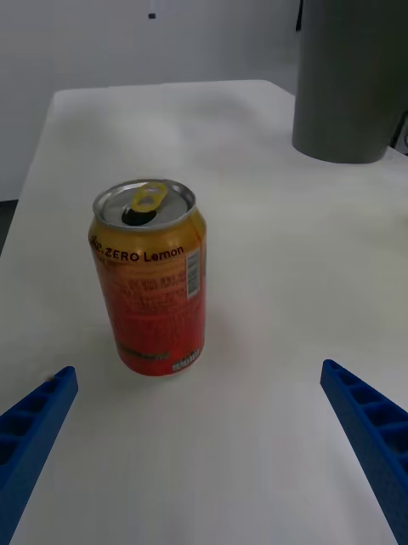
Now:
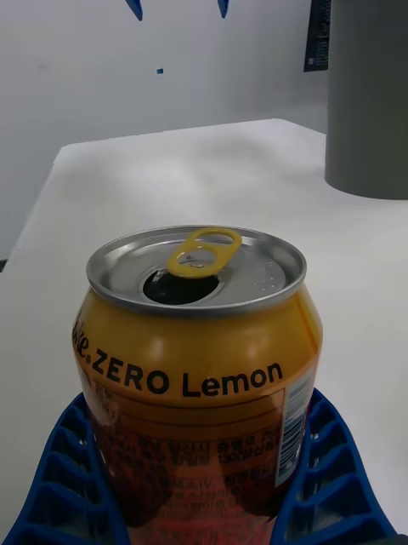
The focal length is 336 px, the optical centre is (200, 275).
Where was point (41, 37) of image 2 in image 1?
out of view
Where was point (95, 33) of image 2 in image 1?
out of view
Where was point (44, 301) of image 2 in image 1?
[56, 223]
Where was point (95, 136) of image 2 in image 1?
[83, 82]
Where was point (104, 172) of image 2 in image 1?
[98, 121]
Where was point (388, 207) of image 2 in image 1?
[335, 169]
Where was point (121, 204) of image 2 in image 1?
[114, 152]
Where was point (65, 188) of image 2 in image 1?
[63, 134]
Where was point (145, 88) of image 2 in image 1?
[136, 36]
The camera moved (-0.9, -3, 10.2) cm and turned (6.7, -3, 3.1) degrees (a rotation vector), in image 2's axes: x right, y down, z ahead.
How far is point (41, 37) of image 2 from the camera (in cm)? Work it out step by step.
Same point in image 1: out of view, so can't triangulate
Estimated depth: about 132.6 cm
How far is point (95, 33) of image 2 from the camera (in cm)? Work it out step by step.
Same point in image 1: out of view, so can't triangulate
Estimated depth: about 136.0 cm
